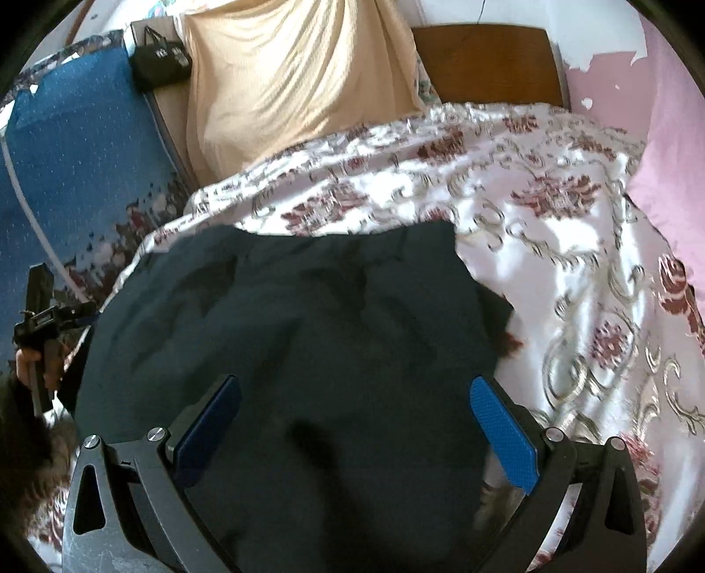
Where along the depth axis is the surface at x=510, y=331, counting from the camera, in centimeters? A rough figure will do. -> 19 cm.
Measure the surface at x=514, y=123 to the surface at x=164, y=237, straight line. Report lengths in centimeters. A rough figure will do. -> 93 cm.
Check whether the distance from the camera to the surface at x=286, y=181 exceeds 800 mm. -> No.
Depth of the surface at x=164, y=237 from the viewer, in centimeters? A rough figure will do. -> 48 cm.
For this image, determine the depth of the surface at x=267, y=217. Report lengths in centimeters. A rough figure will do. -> 48 cm.
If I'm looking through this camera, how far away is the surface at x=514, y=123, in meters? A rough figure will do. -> 0.53 m.
